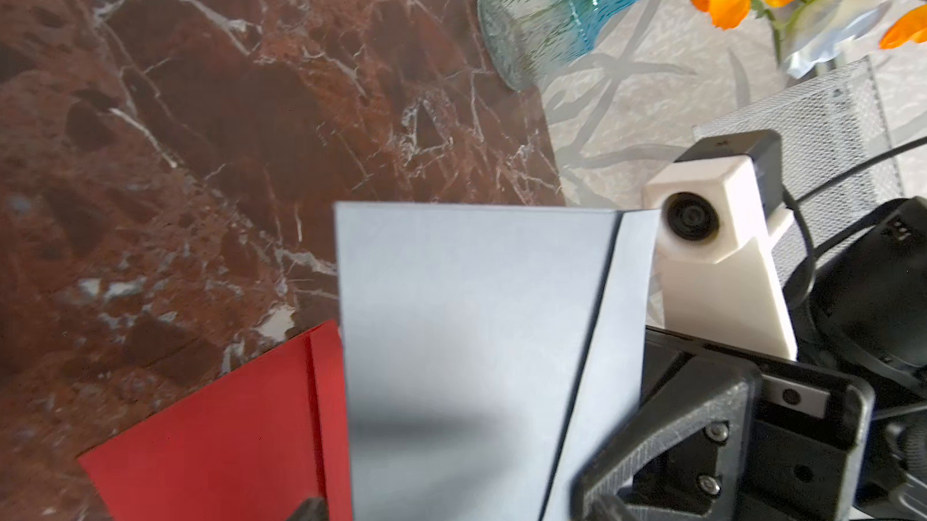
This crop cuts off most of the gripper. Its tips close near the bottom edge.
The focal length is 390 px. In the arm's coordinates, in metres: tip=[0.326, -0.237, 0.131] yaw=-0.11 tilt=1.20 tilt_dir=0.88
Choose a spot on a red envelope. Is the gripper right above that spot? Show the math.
Red envelope: at (205, 476)
Where the gripper would land: (441, 514)
Error right in the picture ≈ -0.008 m
Error up in the picture ≈ 0.009 m
Picture right, in the arm's axes = (cos(yaw), sin(yaw)) = (cos(-0.11), sin(-0.11)) = (0.994, -0.110)
Picture up, in the arm's axes = (-sin(yaw), cos(yaw)) = (0.110, 0.994)
Move = error right × picture right + error up × picture up = -0.008 × (0.994, -0.110) + 0.009 × (0.110, 0.994) = (-0.007, 0.010) m
Goal = tip + move = (0.326, -0.237) + (-0.007, 0.010) = (0.319, -0.227) m
Distance to move = √((-0.007)² + 0.010²) = 0.012 m
Lined up (within 0.02 m)? 0.012 < 0.02, so yes
